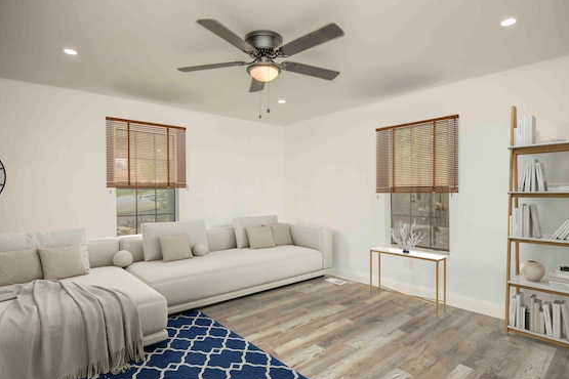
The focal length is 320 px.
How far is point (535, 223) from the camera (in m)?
2.90
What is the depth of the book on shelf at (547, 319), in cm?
282.0
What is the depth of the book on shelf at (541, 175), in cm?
285.4
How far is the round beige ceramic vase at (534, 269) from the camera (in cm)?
292.0
